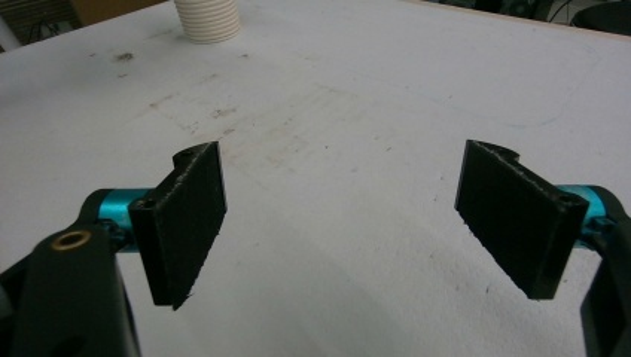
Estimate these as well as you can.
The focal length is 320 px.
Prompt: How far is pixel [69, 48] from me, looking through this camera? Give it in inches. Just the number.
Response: 16.9

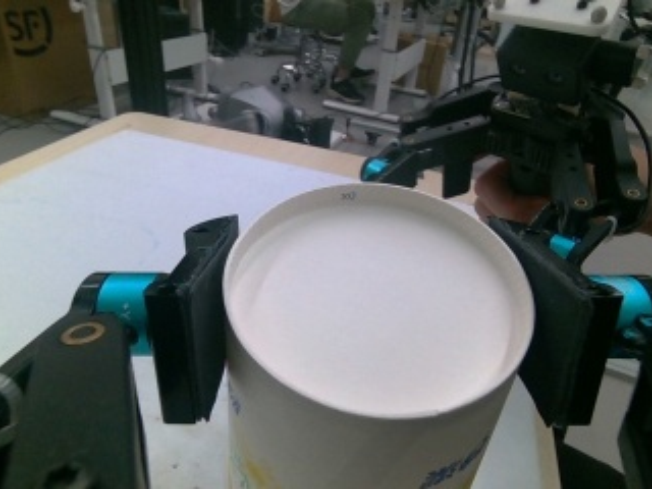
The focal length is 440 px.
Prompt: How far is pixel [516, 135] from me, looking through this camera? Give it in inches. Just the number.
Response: 9.0

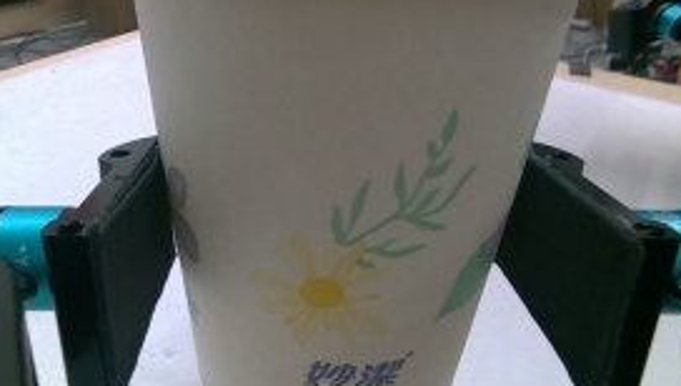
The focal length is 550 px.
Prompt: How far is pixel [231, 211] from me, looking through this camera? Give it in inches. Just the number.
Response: 3.0

